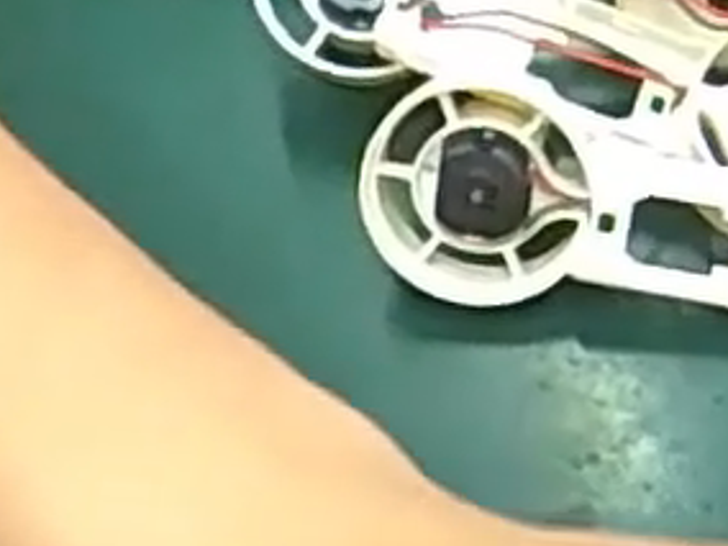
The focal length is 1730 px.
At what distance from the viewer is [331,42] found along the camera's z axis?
1.062 ft

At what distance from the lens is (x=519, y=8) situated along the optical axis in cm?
30.9

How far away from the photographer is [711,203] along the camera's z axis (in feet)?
0.931

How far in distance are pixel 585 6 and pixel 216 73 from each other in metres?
0.080

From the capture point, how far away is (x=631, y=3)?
0.305 meters

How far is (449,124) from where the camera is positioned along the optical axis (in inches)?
11.67

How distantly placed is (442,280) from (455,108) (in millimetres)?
31

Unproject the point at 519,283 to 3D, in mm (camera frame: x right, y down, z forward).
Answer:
(27, 2, 303)

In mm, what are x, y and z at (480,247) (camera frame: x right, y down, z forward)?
(20, -4, 302)

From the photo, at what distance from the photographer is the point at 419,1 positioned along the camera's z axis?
31.1cm

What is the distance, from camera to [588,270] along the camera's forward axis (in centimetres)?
29.4

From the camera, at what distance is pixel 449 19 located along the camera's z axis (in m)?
0.311

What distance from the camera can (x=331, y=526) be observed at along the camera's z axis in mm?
202

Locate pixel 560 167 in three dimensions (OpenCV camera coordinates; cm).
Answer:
(3.3, -1.8, 29.4)
